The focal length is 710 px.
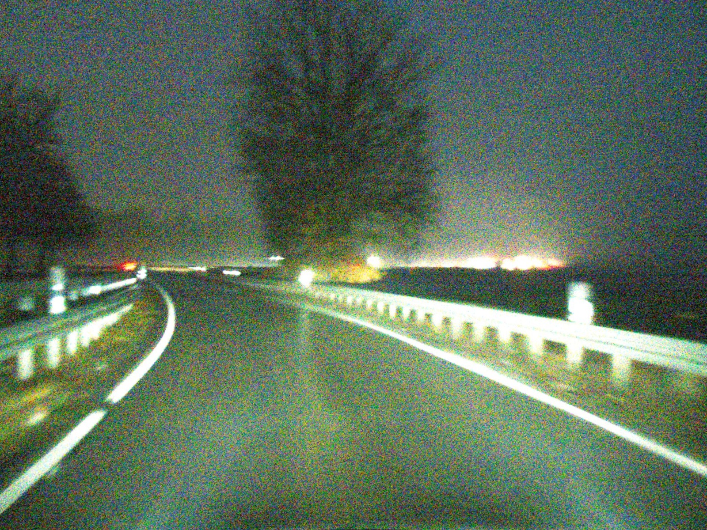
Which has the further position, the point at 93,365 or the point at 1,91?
the point at 1,91

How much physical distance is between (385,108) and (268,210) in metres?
13.3

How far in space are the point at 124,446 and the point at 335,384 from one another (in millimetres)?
3655

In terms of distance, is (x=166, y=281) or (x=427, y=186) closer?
(x=166, y=281)

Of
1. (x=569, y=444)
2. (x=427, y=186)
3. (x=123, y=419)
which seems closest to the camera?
(x=569, y=444)

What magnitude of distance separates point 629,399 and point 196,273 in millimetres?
74641

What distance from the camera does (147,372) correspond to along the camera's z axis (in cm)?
1037

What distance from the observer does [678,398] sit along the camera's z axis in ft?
23.7

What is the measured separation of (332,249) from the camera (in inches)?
1386

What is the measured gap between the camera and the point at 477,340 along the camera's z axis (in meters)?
14.1

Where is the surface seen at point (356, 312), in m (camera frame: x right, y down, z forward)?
(0.09, 1.42, 22.52)

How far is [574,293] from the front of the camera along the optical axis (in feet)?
32.9

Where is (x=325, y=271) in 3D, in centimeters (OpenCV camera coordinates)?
(-134, 32, 3455)

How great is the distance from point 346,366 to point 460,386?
221 centimetres

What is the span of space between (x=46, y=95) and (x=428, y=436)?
32.0 meters

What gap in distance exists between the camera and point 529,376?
9.75 m

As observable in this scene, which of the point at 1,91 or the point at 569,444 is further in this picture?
the point at 1,91

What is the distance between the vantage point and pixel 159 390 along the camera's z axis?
29.1ft

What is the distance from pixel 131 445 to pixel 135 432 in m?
0.47

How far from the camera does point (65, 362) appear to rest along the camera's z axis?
35.7 feet

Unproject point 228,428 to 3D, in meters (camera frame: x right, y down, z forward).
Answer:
(-1.19, 1.49, 6.82)

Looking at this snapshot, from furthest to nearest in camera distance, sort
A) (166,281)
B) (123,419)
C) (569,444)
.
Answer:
(166,281) → (123,419) → (569,444)

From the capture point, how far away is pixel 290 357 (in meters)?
12.0
